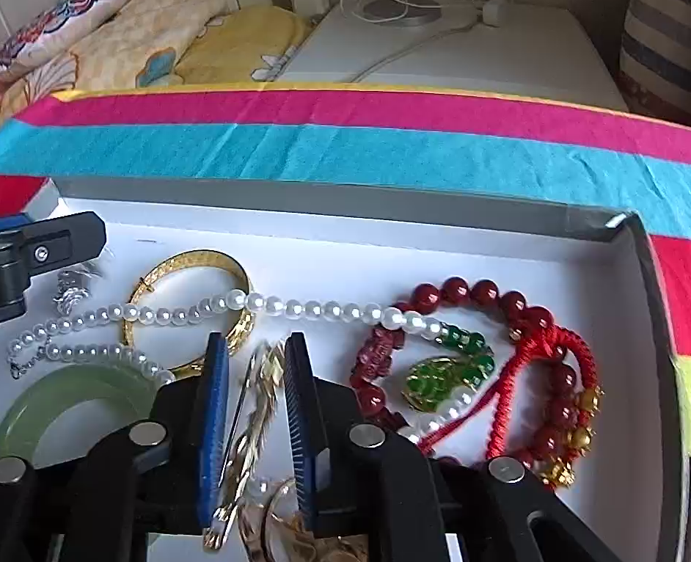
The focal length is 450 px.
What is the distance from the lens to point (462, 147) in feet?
0.769

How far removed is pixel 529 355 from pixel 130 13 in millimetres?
906

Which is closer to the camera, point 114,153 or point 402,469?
point 402,469

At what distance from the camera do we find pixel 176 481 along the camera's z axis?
6.8cm

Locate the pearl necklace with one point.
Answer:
(178, 315)

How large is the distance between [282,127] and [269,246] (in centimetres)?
10.3

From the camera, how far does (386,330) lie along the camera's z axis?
6.15 inches

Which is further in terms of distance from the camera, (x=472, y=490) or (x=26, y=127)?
(x=26, y=127)

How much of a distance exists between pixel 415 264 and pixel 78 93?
368mm

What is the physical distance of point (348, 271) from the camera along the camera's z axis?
0.606 feet

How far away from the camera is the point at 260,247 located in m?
0.196

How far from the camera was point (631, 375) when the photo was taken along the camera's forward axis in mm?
135

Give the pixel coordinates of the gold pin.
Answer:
[251, 429]

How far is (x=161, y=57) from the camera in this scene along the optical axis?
0.681 m

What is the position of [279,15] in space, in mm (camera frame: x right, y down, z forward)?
(-113, -526, 786)

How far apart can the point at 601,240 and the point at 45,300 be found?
0.254 meters

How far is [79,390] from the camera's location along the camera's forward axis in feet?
0.479

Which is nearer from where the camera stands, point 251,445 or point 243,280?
point 251,445

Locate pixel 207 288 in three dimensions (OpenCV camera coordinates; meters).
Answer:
(-0.058, 0.004, 0.185)
